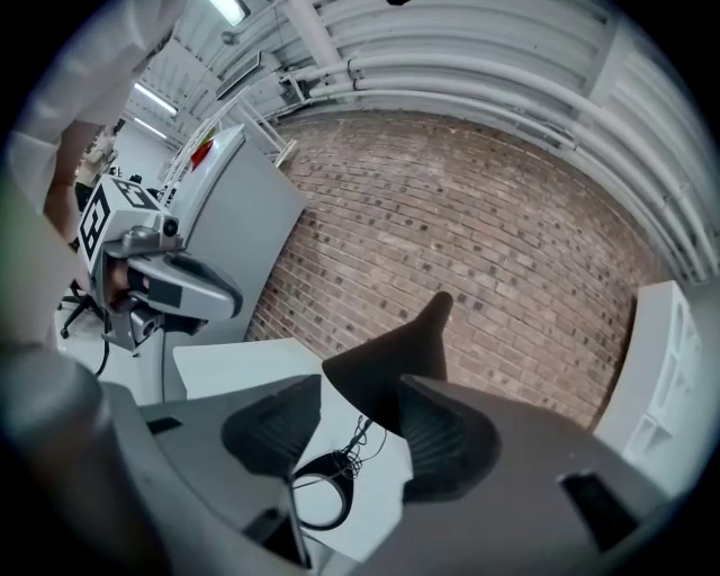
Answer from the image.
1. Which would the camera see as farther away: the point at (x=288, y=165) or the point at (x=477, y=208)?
The point at (x=288, y=165) is further.
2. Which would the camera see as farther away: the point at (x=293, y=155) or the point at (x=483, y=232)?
The point at (x=293, y=155) is further.
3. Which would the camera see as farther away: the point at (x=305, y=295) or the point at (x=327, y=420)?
The point at (x=305, y=295) is further.
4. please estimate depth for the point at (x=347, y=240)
87.8 centimetres, roughly.
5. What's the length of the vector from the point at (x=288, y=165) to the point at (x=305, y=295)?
Roughly 112.0 centimetres in a straight line.
